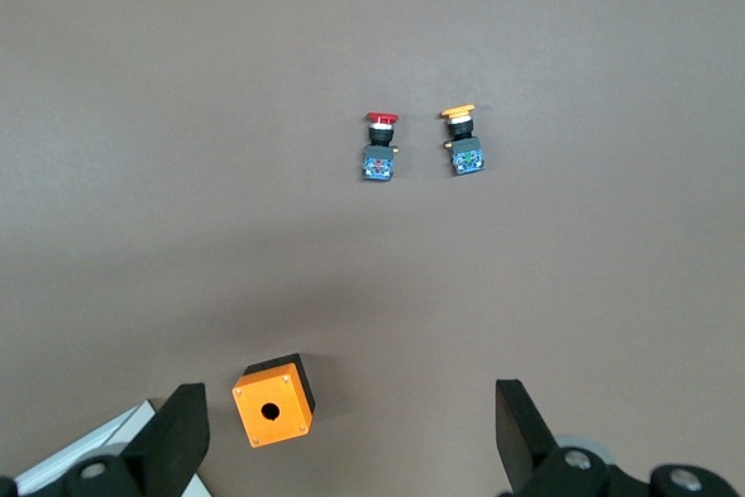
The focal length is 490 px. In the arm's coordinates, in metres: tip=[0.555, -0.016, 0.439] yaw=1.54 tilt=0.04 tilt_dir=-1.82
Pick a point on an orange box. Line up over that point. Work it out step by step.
Orange box: pixel (272, 393)
Spot straight below the gripper: (386, 222)
Gap right in the image ≈ -0.132 m
Gap up in the image ≈ -0.193 m
Image right, in the arm's axes = (cos(yaw), sin(yaw)) = (cos(1.54), sin(1.54)) = (0.031, 1.000)
Image up, in the arm's axes = (-sin(yaw), cos(yaw)) = (-1.000, 0.031)
Move = gap right * image right + gap up * image up = -0.132 * (0.031, 1.000) + (-0.193) * (-1.000, 0.031) = (0.189, -0.138) m
Target = tip + move = (0.555, -0.016) + (0.189, -0.138) = (0.744, -0.154) m
Length of the move = sqrt(0.189^2 + (-0.138)^2) = 0.234 m
Lined up already (within 0.02 m)? 0.234 >= 0.02, so no
